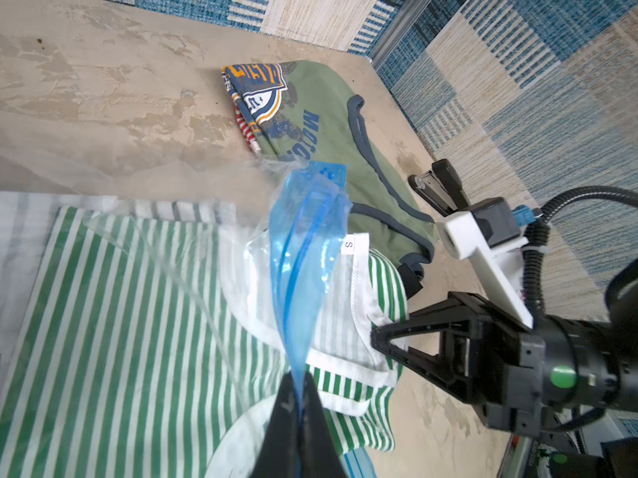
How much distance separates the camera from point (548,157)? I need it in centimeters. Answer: 53.9
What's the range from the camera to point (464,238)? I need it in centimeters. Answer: 20.4
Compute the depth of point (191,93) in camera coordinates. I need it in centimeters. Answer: 32.3
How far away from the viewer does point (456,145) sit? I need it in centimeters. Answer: 63.6
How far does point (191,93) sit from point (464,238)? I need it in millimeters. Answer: 340
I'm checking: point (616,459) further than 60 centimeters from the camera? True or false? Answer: false
